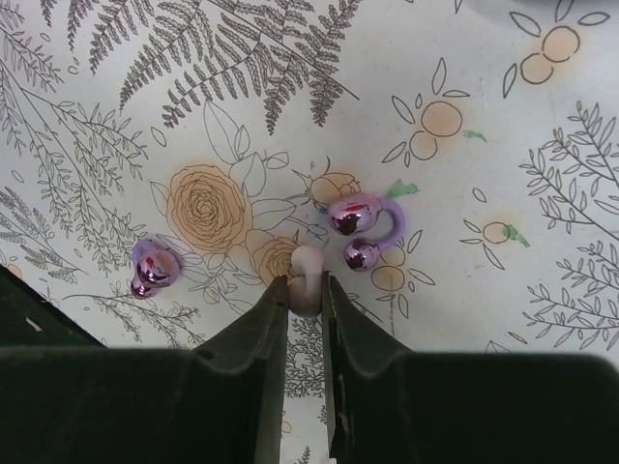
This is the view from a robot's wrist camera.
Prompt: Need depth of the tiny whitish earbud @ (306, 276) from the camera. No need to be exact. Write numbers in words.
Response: One hundred fifty-one millimetres.

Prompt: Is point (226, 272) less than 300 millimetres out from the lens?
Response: Yes.

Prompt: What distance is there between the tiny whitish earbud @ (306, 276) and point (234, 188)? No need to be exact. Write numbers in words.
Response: Forty-six millimetres.

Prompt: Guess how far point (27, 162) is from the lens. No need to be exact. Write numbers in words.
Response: One hundred eighty-three millimetres.

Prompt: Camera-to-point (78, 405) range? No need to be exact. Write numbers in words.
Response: Thirty-one millimetres.

